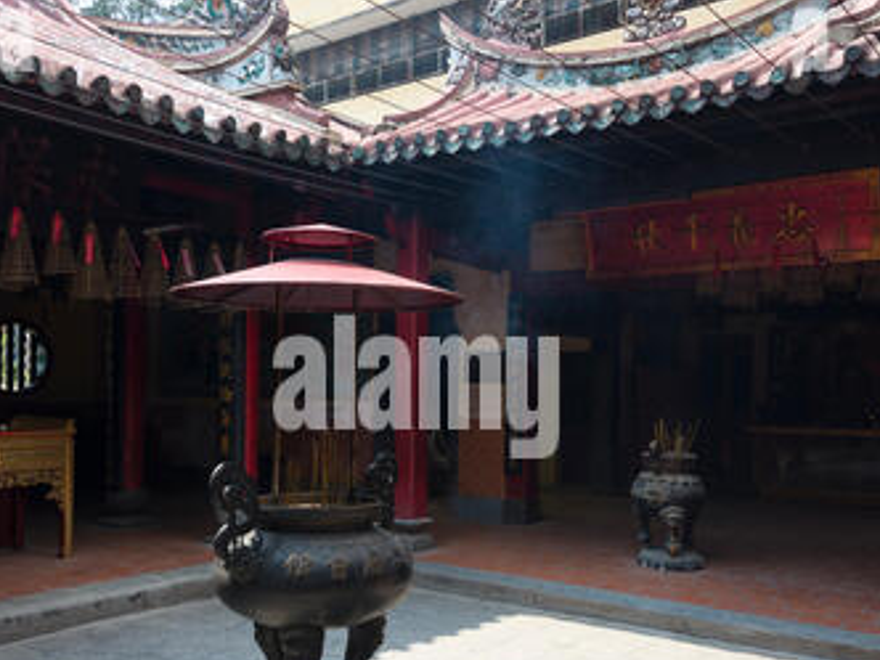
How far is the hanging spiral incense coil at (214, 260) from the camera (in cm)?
691.8
